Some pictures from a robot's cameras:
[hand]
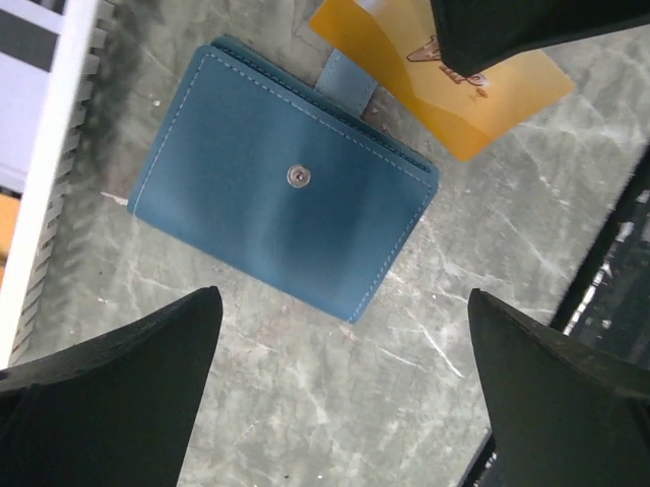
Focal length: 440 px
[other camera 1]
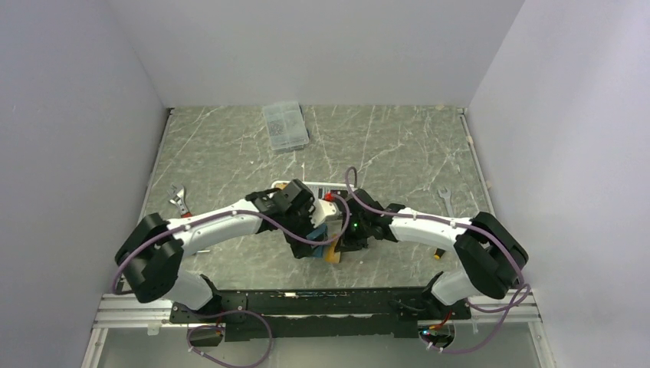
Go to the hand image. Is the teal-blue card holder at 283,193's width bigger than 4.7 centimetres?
yep

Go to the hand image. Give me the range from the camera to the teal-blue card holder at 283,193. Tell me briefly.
The teal-blue card holder at 283,193 is at a depth of 17.3 centimetres.

